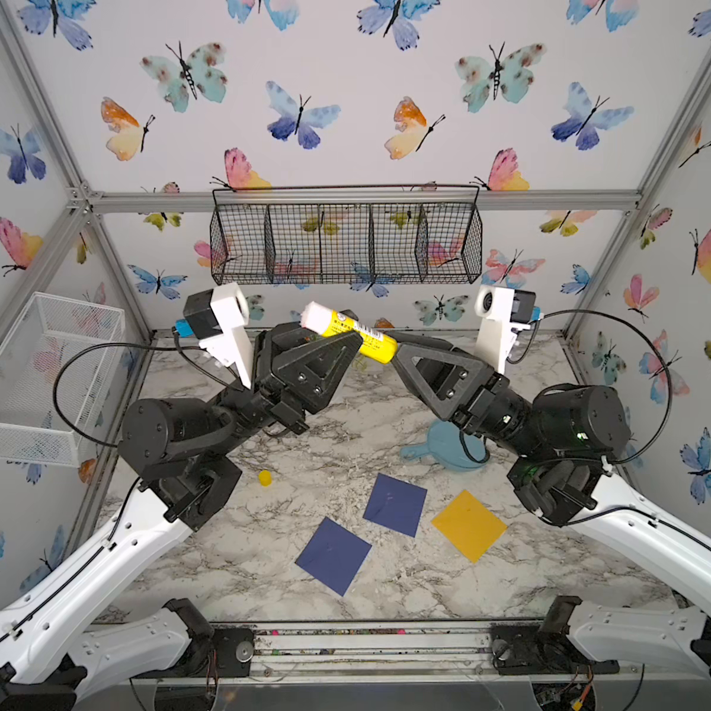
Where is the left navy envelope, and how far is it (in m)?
(333, 554), 0.868 m
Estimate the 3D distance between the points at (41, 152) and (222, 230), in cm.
35.4
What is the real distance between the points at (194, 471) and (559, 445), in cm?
35.1
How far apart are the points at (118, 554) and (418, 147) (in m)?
0.87
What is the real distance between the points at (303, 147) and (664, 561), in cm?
87.7
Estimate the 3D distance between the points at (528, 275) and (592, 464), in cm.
82.1
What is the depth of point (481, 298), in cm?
44.5
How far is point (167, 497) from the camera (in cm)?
44.9
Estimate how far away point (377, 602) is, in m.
0.81
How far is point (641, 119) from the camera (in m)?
0.85
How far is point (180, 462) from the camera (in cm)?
41.8
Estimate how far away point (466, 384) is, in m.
0.41
